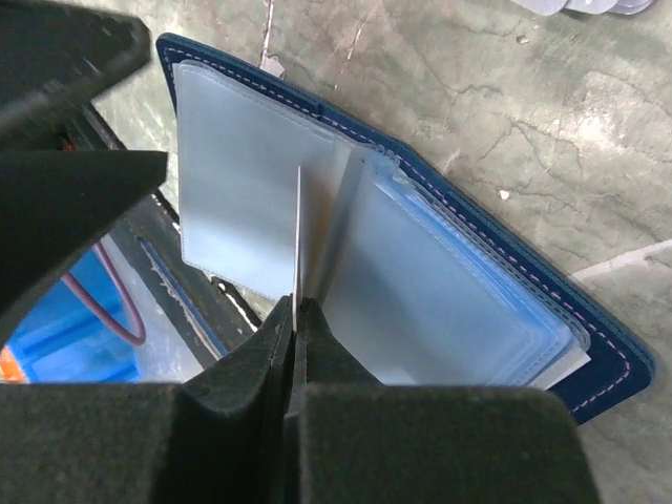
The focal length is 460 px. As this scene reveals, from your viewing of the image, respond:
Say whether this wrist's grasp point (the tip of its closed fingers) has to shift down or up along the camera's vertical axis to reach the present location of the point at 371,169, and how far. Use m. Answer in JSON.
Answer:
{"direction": "up", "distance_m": 0.041}

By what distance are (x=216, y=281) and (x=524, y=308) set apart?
191 mm

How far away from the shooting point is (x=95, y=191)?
161 mm

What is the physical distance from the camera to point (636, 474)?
0.110m

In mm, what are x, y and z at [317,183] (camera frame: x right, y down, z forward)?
(-6, -21, 140)

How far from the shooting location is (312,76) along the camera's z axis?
138 mm

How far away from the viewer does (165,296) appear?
1.119 ft

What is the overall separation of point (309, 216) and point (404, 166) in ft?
0.128

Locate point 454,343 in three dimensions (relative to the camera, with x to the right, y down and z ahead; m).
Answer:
(0.033, 0.026, 0.130)

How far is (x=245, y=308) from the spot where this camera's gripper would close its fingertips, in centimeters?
10.4

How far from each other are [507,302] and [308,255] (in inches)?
2.63

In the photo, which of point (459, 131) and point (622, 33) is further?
point (459, 131)

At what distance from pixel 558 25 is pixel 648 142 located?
0.027 meters

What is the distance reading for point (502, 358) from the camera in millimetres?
121

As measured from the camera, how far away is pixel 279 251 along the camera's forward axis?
0.171 metres

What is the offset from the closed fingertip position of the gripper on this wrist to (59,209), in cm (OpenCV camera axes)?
(-8.6, -3.3, 0.7)

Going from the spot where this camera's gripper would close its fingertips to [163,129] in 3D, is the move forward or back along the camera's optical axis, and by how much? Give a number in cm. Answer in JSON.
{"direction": "forward", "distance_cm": 9.0}

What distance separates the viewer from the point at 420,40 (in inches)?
4.21

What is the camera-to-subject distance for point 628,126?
8.3 centimetres

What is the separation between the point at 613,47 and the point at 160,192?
257mm

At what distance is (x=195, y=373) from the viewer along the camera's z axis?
371 mm

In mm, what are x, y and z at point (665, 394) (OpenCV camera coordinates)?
(69, 30, 98)

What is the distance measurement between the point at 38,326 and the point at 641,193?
50.8 centimetres

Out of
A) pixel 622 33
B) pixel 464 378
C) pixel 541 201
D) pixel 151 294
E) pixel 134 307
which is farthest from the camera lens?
pixel 134 307

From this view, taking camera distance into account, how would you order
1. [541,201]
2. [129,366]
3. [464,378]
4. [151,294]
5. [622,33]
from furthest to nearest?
1. [129,366]
2. [151,294]
3. [464,378]
4. [541,201]
5. [622,33]

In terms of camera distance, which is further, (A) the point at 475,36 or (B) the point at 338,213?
(B) the point at 338,213

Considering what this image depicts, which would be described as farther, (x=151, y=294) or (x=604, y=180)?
(x=151, y=294)
